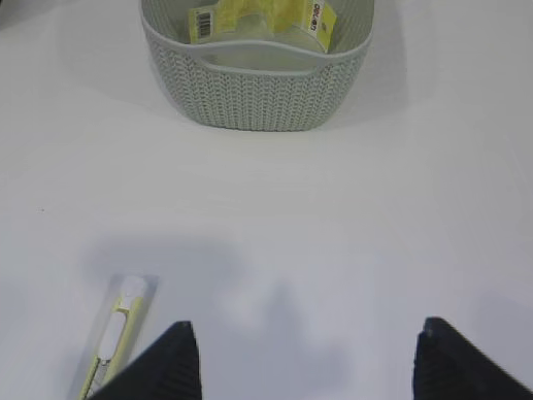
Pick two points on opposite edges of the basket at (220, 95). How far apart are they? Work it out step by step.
Physical span ≈ 13.3 cm
Edges: (156, 65), (360, 65)
Span in pixels = 360 - 156 = 204 px
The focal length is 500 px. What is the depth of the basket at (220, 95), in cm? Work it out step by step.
Depth = focal length · physical span / span in pixels = 500 · 13.3 / 204 = 32.6 cm
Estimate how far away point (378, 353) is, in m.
0.319
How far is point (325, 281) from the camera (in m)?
0.337
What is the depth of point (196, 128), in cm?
38.2
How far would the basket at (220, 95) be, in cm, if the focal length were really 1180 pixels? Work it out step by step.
Depth = focal length · physical span / span in pixels = 1180 · 13.3 / 204 = 76.9 cm
